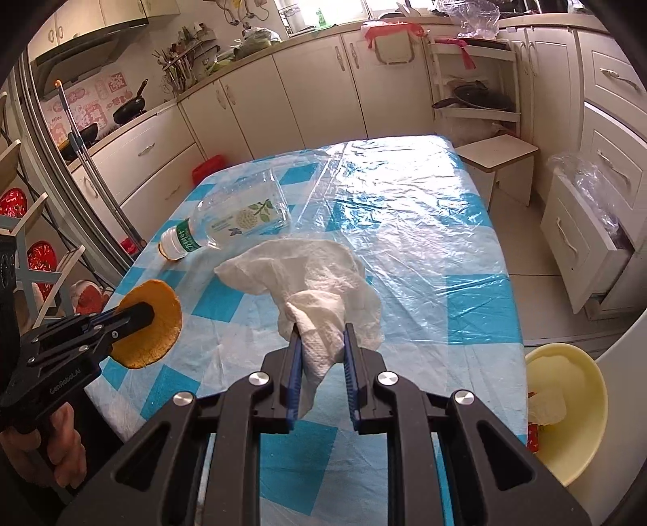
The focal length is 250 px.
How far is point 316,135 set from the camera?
1.22m

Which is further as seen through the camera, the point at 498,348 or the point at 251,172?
the point at 251,172

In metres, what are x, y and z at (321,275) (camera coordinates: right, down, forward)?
(-0.001, 0.002, 0.129)

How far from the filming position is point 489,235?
0.575ft

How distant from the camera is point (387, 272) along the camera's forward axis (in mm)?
183

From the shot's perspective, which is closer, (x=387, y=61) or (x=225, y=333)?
(x=225, y=333)

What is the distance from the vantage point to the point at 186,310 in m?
0.22

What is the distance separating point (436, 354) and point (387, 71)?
1223 mm

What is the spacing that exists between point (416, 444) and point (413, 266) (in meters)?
0.15

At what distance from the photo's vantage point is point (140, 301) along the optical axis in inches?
5.55

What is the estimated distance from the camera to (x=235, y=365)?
0.530ft

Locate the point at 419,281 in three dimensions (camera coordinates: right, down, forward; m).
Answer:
(0.069, 0.007, 0.169)

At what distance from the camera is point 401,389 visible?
0.230 feet

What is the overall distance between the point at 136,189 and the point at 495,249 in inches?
58.60

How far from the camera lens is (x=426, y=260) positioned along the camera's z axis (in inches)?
7.05

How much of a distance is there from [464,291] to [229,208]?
0.722 feet

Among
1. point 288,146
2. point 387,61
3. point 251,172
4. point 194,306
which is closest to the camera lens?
point 194,306

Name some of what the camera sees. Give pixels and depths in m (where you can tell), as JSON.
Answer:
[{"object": "crumpled white paper towel", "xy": [311, 283], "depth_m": 0.126}, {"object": "yellow bin", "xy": [571, 409]}, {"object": "small stool", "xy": [500, 156], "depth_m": 0.558}, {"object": "open drawer", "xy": [586, 243]}]
